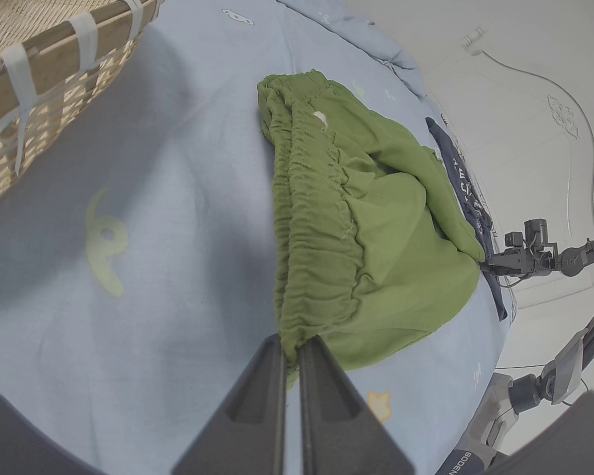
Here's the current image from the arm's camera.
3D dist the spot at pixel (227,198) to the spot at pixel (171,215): 3.5 centimetres
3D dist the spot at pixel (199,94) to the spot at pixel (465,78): 140.2 centimetres
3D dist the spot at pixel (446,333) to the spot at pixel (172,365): 29.9 centimetres
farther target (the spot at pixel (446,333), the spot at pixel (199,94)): The spot at pixel (446,333)
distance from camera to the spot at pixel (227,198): 12.6 centimetres
